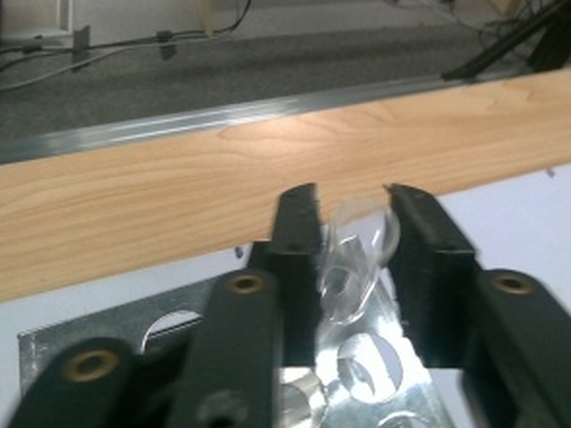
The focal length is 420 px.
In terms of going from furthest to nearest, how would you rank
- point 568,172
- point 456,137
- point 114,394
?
point 456,137
point 568,172
point 114,394

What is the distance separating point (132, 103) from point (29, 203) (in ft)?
3.487

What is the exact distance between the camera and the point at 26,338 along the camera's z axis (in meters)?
0.108

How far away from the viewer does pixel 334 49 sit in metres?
1.412

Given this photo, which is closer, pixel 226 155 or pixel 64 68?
pixel 226 155

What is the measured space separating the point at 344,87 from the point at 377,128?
107.4 centimetres

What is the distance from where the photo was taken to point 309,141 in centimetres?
28.5

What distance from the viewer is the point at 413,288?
0.083 m

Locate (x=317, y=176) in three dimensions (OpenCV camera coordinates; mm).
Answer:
(21, -24, 269)

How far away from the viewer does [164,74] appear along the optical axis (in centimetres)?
130.0

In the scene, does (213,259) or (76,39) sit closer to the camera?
(213,259)

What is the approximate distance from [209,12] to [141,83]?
1.135ft

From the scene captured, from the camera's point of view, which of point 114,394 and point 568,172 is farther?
point 568,172

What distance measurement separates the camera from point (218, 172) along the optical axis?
0.267 m

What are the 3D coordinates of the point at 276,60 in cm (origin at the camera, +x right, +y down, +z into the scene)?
(-2.6, -49.9, 136.3)

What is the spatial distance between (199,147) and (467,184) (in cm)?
17.9

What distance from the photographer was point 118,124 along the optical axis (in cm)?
117.0

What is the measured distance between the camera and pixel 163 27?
4.691 feet

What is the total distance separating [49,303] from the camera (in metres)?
0.198

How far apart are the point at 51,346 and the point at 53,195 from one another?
17.3 cm

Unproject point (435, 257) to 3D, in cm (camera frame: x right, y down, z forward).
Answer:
(2.7, 0.8, 7.5)

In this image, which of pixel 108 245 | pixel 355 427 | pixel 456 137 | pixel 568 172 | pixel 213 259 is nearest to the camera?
pixel 355 427

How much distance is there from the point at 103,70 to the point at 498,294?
56.42 inches
